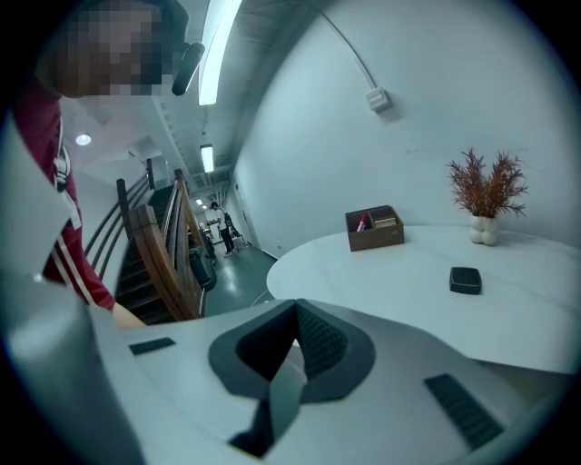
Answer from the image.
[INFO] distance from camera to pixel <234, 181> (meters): 3.575
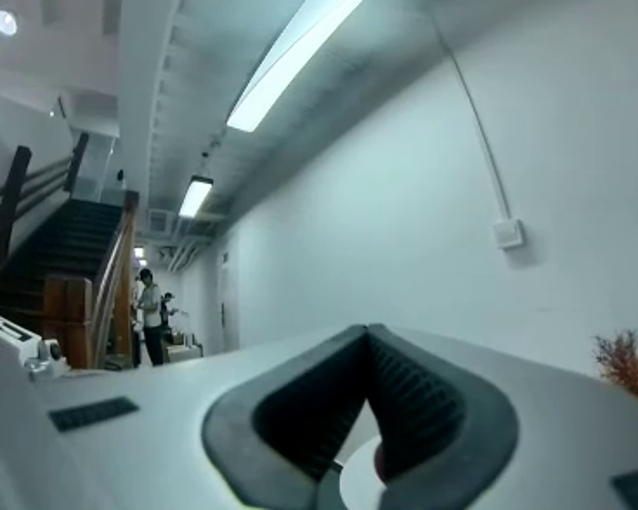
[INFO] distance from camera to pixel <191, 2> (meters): 0.950
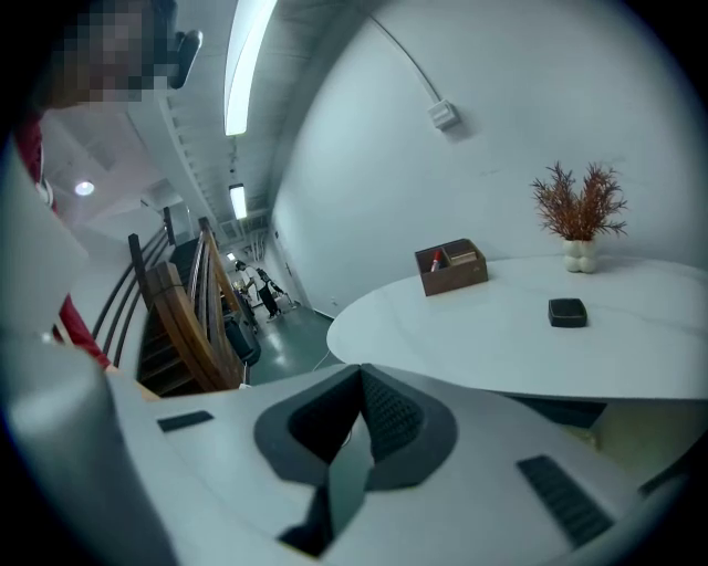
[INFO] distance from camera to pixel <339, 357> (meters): 0.353
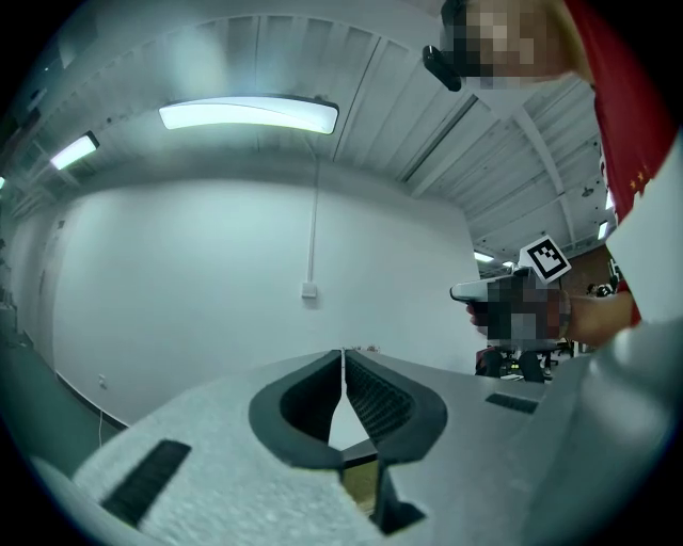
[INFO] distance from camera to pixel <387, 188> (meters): 1.557
